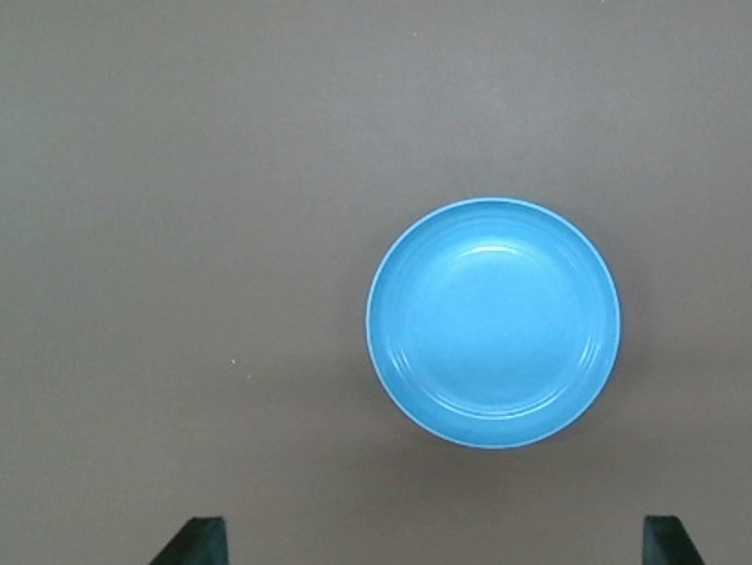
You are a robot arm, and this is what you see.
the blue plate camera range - 56.4 centimeters
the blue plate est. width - 19.7 centimeters
